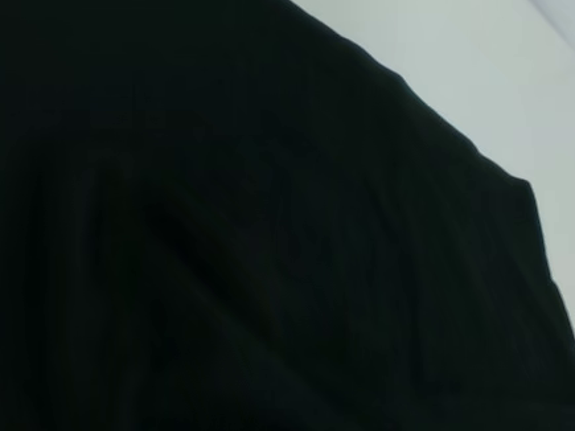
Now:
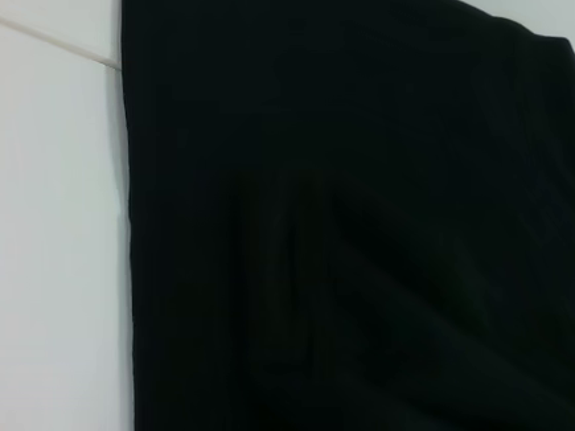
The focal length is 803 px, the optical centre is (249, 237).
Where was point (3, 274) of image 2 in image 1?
out of view
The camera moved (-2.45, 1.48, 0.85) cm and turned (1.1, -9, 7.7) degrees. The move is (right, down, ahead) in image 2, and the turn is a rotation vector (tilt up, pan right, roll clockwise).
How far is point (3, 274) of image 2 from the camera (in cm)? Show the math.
In image 1: out of view, so can't triangulate
Depth by eye: about 23.3 cm
